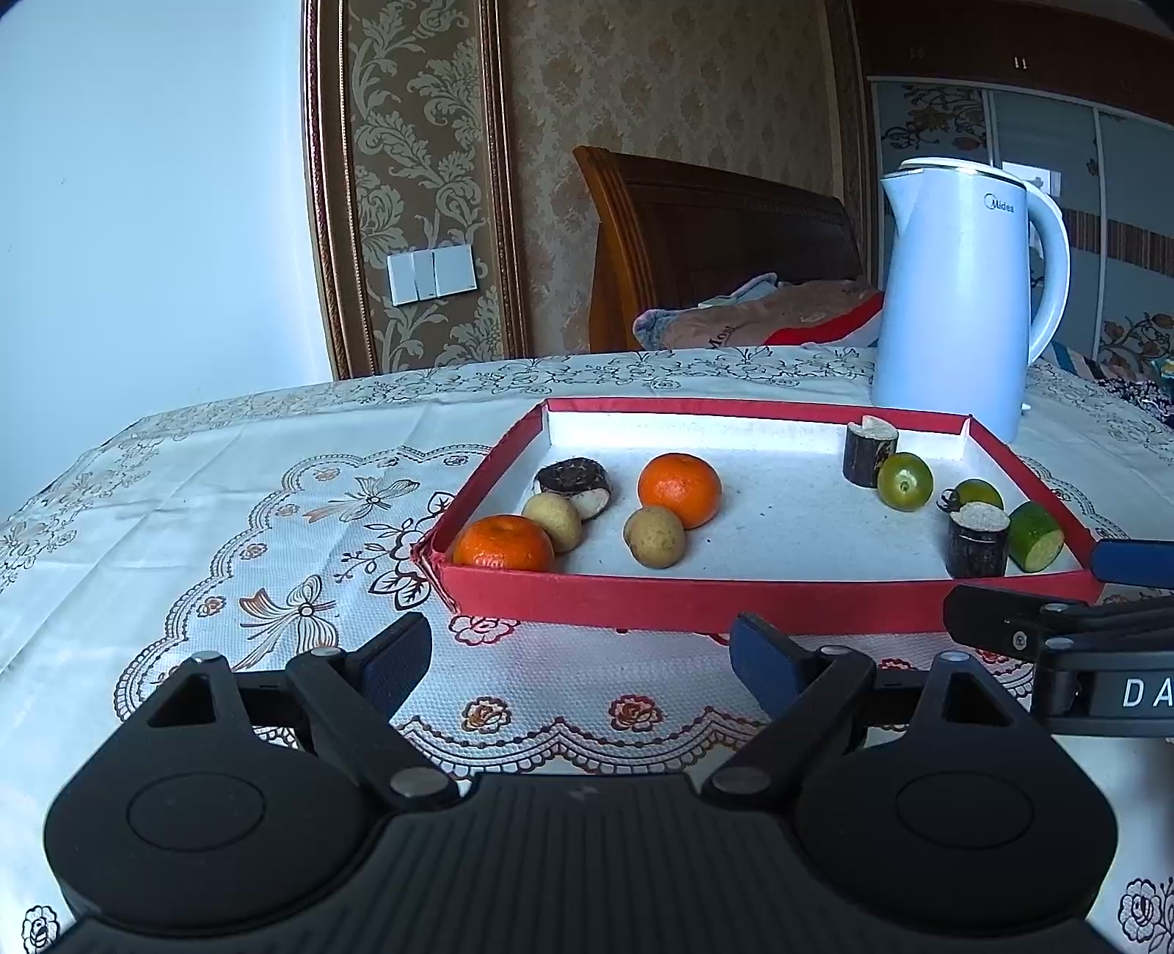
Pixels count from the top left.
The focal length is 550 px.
[request] Were the photo reflected across its horizontal midline, where would the red-rimmed tray at (800,548) end up, right or left?
[reply] right
[request] Turning the camera which way, right or left, would fail to move the red-rimmed tray at (800,548) toward the centre of the frame?
[reply] left
